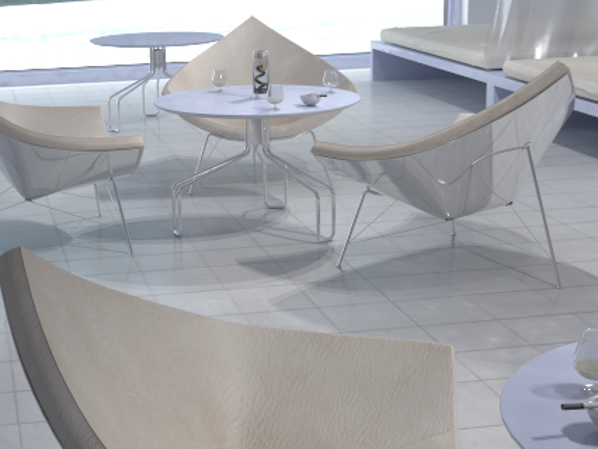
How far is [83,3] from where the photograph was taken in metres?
11.1

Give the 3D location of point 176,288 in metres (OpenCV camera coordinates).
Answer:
(-0.42, 0.22, 4.29)

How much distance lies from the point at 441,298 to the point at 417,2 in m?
8.14

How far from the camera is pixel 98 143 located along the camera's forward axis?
4467 mm

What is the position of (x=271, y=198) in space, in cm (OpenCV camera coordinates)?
(-13, -12, 563)

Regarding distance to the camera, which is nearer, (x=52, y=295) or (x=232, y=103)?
(x=52, y=295)

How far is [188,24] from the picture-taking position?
11424mm

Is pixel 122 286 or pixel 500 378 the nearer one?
pixel 500 378

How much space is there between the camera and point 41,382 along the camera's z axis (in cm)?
174

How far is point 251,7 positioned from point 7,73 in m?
2.87

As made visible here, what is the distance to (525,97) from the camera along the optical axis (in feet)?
13.4

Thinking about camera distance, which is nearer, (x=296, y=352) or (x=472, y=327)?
(x=296, y=352)

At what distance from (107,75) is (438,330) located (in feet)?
20.8

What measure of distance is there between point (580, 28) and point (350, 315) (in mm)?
4036

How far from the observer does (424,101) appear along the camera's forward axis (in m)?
8.40

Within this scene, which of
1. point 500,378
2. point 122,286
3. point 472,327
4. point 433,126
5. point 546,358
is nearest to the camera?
point 546,358

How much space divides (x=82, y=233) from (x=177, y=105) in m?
0.68

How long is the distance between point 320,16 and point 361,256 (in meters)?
7.35

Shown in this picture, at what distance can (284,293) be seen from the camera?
4.23 metres

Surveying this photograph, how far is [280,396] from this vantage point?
229 cm

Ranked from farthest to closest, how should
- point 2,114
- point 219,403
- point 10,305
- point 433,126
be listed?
1. point 433,126
2. point 2,114
3. point 219,403
4. point 10,305

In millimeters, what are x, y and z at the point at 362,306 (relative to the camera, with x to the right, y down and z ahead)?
(204, 266, 4091)

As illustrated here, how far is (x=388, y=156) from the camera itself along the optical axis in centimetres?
414
